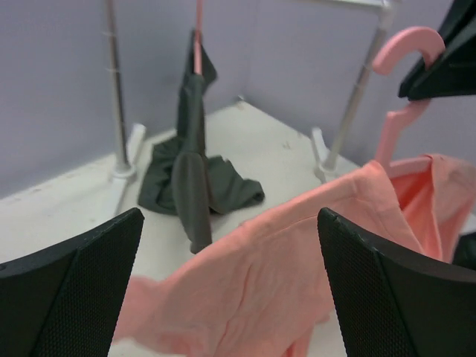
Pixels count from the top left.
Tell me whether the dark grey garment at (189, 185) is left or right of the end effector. left
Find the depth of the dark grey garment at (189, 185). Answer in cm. 42.1
